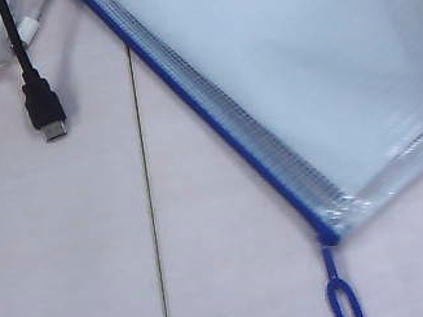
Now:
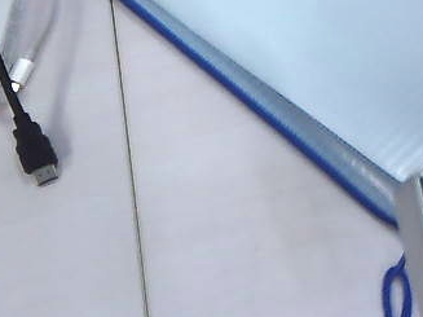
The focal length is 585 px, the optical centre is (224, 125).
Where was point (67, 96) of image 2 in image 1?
[74, 55]
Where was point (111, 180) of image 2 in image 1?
[120, 137]
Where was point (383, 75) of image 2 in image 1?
[385, 44]
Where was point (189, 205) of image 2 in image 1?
[198, 162]
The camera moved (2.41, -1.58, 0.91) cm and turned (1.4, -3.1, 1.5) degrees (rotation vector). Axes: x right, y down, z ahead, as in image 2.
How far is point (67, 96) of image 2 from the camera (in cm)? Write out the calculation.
Match in image 1: (74, 55)
Lens distortion: small
Corrected for the turn = (74, 55) rotated by (-1.4, 3.1, -1.5) degrees = (106, 74)
Disparity in x = 106 − 67 = 39 px
Pixels from centre = 106 − 224 = -118 px
Depth = (focal length × move right − pixels from centre × move ahead) / disparity = (585 × 2.41 − (-118) × 0.91) / 39 = (1409.85 − (-107.38)) / 39 = 1517.23 / 39 = 38.9 cm
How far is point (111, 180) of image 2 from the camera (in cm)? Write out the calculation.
Match in image 1: (120, 137)
Lens distortion: small
Corrected for the turn = (120, 137) rotated by (-1.4, 3.1, -1.5) degrees = (153, 153)
Disparity in x = 153 − 111 = 42 px
Pixels from centre = 153 − 224 = -71 px
Depth = (focal length × move right − pixels from centre × move ahead) / disparity = (585 × 2.41 − (-71) × 0.91) / 42 = (1409.85 − (-64.61)) / 42 = 1474.46 / 42 = 35.1 cm
